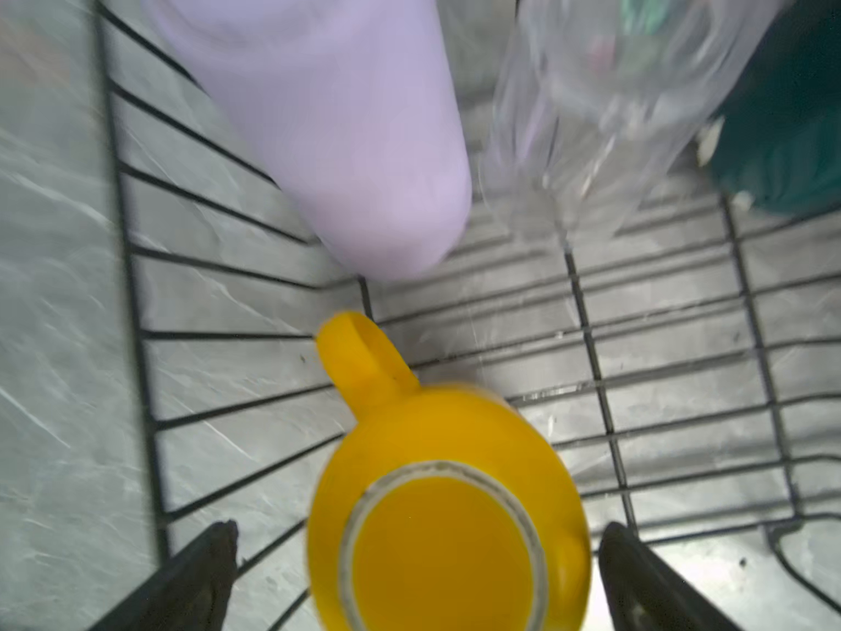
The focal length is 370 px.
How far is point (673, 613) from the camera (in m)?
0.067
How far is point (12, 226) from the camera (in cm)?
25.6
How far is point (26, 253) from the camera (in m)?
0.253
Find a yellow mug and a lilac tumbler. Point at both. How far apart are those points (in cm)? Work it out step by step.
Yellow mug: pixel (448, 535), depth ≈ 9.1 cm
Lilac tumbler: pixel (324, 76), depth ≈ 7.8 cm
Difference across the image ≈ 10.1 cm
Depth difference = 9.1 - 7.8 = 1.3 cm
Total distance = √(difference across the image² + depth difference²) = √(10.1² + 1.3²) = 10.2 cm
